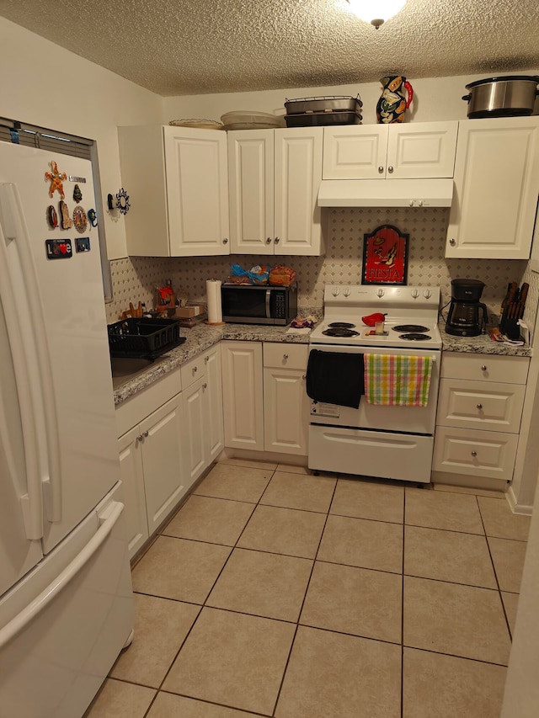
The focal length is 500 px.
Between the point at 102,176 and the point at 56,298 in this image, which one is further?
the point at 102,176

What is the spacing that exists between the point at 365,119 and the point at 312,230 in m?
0.83

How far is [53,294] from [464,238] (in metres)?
2.48

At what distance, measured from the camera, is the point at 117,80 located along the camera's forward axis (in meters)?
3.01

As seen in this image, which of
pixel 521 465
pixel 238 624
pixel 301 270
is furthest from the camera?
pixel 301 270

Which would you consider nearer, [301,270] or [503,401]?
[503,401]

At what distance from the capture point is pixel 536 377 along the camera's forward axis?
8.86 feet

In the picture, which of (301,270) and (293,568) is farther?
(301,270)

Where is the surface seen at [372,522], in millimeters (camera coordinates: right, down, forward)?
(580, 918, 2783)

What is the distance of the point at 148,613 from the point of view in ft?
7.09

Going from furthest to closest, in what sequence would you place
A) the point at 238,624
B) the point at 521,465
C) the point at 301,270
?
the point at 301,270 > the point at 521,465 > the point at 238,624

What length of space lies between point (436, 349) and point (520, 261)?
3.02 ft

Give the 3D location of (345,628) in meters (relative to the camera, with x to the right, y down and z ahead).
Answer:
(0.32, 1.13, 2.08)

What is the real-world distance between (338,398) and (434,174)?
1.46 m

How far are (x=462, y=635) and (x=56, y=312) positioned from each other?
1993 mm

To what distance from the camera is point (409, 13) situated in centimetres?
215

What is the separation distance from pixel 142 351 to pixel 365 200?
5.26 feet

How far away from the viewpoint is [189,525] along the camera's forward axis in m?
2.76

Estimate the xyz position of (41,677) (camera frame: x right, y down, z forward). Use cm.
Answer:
(-65, 91, 141)

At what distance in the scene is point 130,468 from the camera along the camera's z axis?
2238mm

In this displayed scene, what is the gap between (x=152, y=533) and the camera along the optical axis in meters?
2.51

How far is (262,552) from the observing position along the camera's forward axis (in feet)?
8.34

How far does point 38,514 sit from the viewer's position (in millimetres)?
1314
